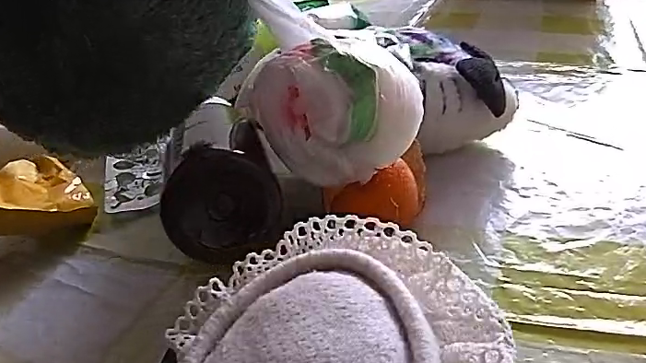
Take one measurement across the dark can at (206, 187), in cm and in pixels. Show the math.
True size ~ 3.8 cm
Edges: (159, 210), (266, 160)
Size in the image = sqrt((266 - 159)**2 + (210 - 160)**2) = 118 px
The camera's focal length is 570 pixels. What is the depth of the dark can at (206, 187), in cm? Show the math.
Distance from the camera = focal length * true size / size in the image = 570 * 3.8 / 118 = 18.4 cm
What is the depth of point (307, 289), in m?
0.095
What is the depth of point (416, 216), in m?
0.220
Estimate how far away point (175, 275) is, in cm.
21.1
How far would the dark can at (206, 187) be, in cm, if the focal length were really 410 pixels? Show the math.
Distance from the camera = focal length * true size / size in the image = 410 * 3.8 / 118 = 13.2 cm
